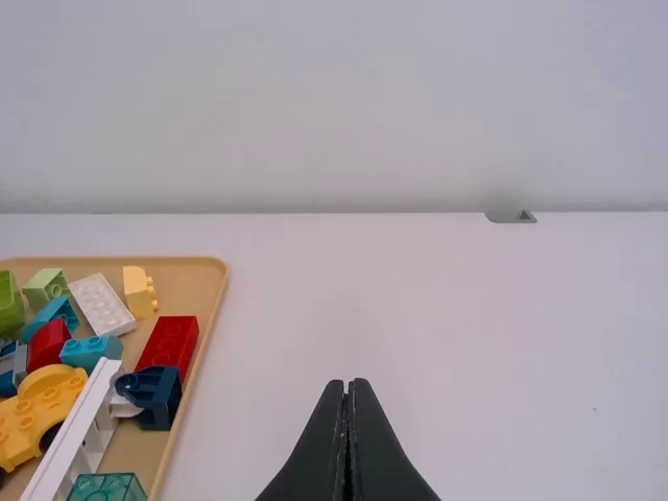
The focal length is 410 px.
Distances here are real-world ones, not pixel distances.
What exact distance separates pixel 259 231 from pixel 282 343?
7.86 inches

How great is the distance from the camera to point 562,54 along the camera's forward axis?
490 millimetres

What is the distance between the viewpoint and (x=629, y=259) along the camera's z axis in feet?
1.553

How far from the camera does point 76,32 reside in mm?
462

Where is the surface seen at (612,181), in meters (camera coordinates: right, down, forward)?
(0.390, -0.106, 0.584)

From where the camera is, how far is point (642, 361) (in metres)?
0.343

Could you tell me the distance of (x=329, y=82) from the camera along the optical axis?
0.500 meters

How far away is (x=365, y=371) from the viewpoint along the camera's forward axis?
33.3 cm

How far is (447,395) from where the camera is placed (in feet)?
1.028

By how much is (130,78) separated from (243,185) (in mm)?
184

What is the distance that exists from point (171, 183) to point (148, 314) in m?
0.248

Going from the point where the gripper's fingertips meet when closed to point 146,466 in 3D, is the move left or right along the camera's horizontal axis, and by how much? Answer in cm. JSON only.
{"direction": "left", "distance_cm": 12.8}

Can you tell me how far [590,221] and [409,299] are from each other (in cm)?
31.3

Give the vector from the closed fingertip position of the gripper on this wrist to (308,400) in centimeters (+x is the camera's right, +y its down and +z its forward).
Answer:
(-2.7, 7.6, 21.4)

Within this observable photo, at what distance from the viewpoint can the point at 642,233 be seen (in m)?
0.523

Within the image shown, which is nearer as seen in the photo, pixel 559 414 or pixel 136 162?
pixel 559 414

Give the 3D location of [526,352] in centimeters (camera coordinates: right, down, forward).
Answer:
(15.9, 8.5, 35.1)

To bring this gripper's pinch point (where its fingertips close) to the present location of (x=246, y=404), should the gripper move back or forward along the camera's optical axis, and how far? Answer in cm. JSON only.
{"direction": "forward", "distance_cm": 21.1}

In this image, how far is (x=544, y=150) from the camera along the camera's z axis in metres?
0.557

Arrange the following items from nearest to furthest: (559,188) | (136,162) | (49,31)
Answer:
(49,31)
(136,162)
(559,188)

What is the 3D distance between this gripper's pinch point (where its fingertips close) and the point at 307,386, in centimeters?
23.6

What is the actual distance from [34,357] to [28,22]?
0.389 metres

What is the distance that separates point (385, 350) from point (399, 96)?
325mm

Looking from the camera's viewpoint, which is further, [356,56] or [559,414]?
[356,56]

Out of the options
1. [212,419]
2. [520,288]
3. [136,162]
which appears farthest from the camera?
[136,162]

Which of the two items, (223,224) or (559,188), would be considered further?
(559,188)

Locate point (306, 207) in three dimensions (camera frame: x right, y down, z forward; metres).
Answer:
(-0.053, -0.068, 0.589)
